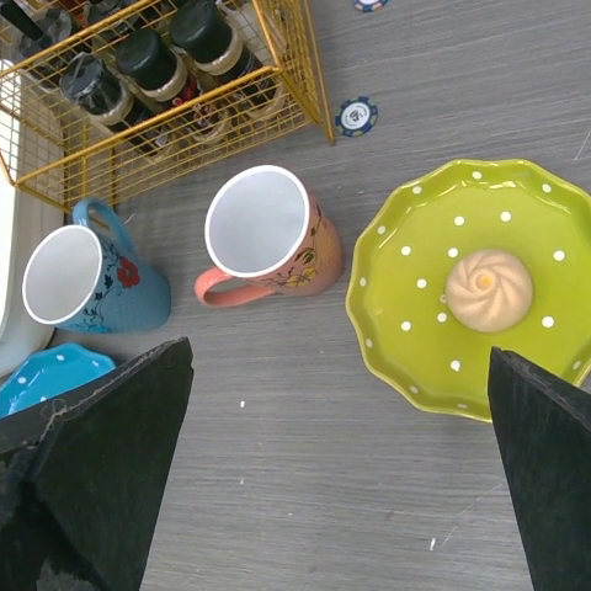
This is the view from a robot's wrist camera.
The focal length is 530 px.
Q1. If the gripper ignored the item closer to the image's top edge, which of the mug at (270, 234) or the dark bottle at (92, 89) would it pick?
A1. the mug

Q2. If the robot exchanged the positions of the mug and the dark bottle at (92, 89), would the mug appear on the left or right of the dark bottle at (92, 89)?
A2. left

Q3. If the image's left-right axis were kept as is, which side of the dark bottle at (92, 89) would the mug be on: left or right?
A3. right

Q4. Sweeping a ruler's edge top-to-bottom across the picture, which object does it meet first, the mug or the dark bottle at (92, 89)?
A4. the dark bottle

